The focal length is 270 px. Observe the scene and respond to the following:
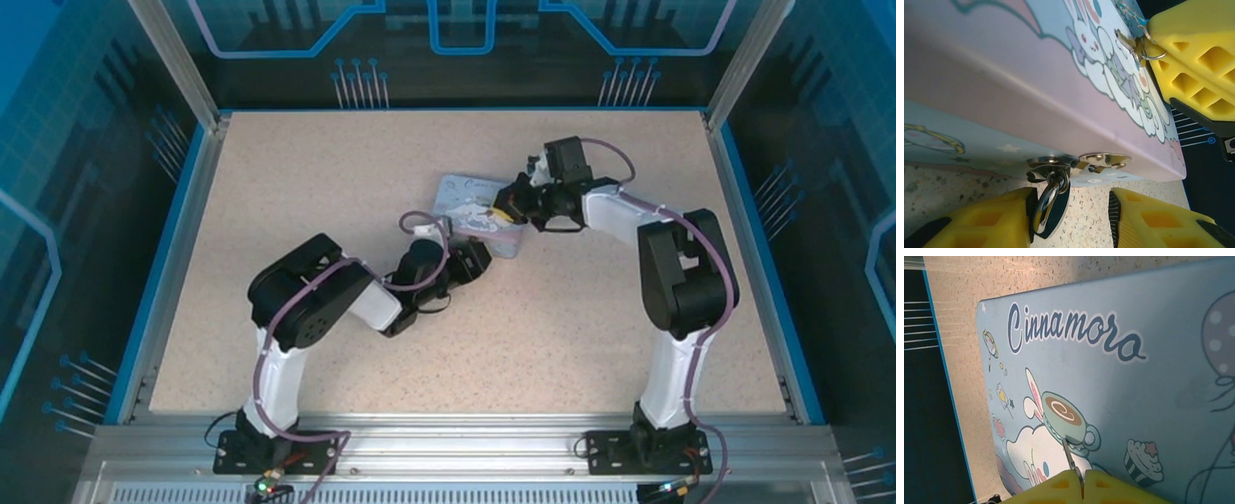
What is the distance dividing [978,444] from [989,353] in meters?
0.424

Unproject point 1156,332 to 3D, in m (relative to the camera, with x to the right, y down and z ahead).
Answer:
(0.021, -0.011, 0.063)

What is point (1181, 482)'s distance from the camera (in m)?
0.065

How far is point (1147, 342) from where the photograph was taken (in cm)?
6.6

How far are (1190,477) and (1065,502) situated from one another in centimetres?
3.2

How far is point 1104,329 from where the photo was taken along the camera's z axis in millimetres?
76

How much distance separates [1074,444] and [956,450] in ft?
2.302

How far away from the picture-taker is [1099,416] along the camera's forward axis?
0.281ft

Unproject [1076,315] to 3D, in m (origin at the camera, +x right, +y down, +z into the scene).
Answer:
(0.002, -0.021, 0.085)

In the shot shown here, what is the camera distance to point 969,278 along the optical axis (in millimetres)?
386

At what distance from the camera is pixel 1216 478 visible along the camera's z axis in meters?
0.057

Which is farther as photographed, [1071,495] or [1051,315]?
[1051,315]

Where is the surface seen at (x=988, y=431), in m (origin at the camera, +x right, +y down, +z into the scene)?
(-0.137, 0.088, 0.455)

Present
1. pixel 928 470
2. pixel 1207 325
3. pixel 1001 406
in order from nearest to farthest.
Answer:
1. pixel 1207 325
2. pixel 1001 406
3. pixel 928 470

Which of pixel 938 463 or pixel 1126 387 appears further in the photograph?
pixel 938 463

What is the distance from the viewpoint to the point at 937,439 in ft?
2.257

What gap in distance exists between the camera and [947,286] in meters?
0.491

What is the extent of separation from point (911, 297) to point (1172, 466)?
754 mm

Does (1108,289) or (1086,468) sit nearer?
(1108,289)

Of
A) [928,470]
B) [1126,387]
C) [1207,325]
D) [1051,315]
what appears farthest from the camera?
[928,470]

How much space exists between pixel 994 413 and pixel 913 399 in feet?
1.956

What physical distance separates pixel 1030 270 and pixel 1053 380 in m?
0.180

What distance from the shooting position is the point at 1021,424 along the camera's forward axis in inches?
5.41
